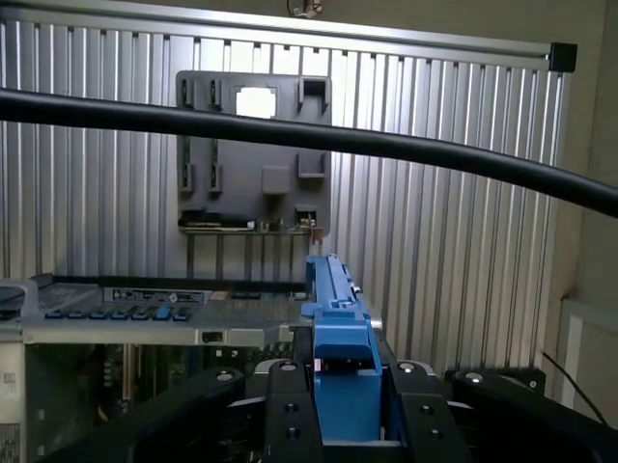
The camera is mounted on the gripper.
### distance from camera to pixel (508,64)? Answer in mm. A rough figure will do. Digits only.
546

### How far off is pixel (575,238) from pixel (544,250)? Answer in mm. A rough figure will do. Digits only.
1230

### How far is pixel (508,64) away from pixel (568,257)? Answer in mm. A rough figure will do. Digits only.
1331

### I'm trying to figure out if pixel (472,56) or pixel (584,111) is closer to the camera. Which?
pixel (472,56)

